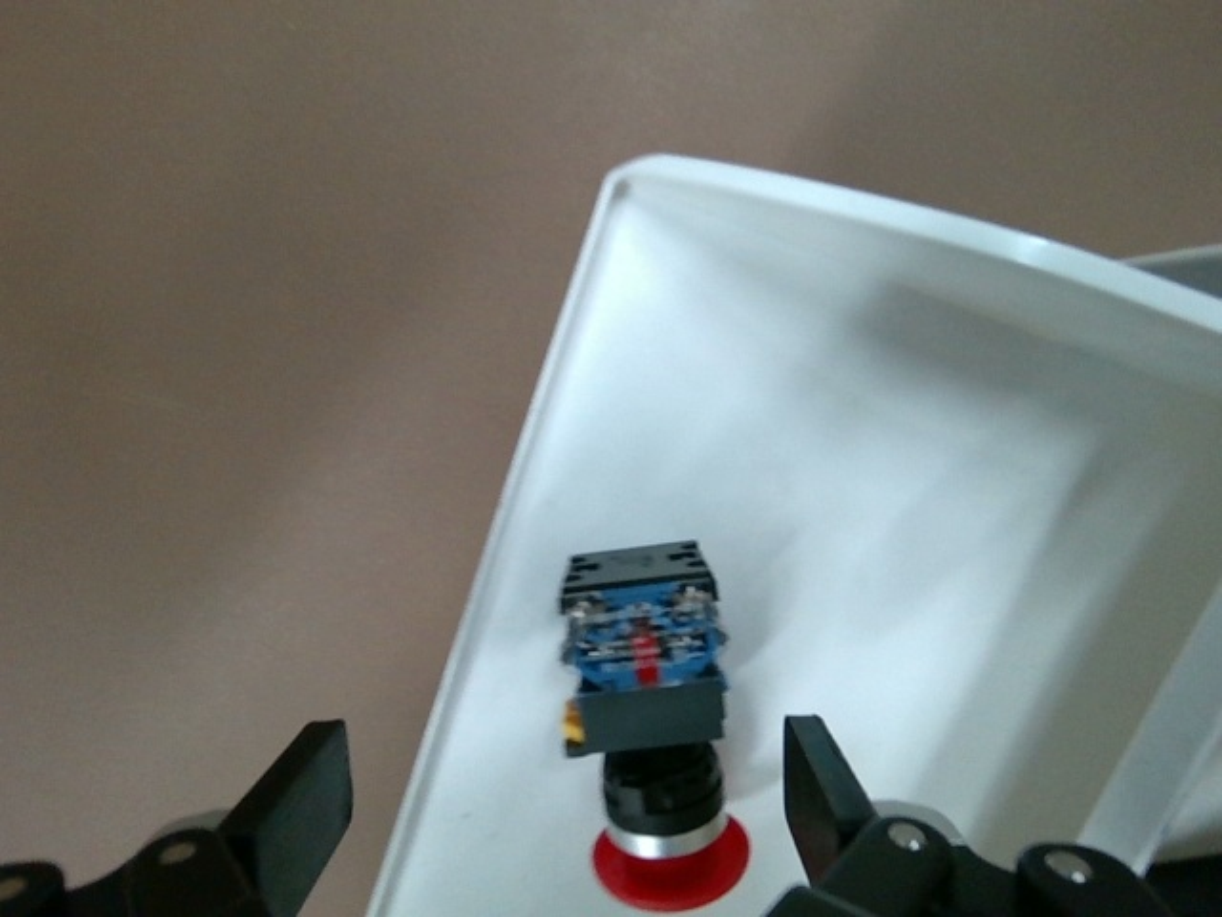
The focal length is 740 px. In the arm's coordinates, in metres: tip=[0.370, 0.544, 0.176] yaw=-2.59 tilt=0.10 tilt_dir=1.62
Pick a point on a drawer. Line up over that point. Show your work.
Drawer: pixel (898, 480)
Going straight down, the gripper lands at: (577, 670)
Gap right in the picture ≈ 0.093 m
Gap up in the picture ≈ 0.042 m
Picture right, in the arm's axes = (cos(yaw), sin(yaw)) = (cos(-2.59), sin(-2.59)) = (-0.852, -0.524)
Picture up, in the arm's axes = (-sin(yaw), cos(yaw)) = (0.524, -0.852)
Move = gap right × picture right + gap up × picture up = 0.093 × (-0.852, -0.524) + 0.042 × (0.524, -0.852) = (-0.057, -0.085) m
Goal = tip + move = (0.370, 0.544) + (-0.057, -0.085) = (0.313, 0.459) m
Distance to move = √((-0.057)² + (-0.085)²) = 0.102 m
Already lined up (within 0.02 m)? 0.102 ≥ 0.02, so no
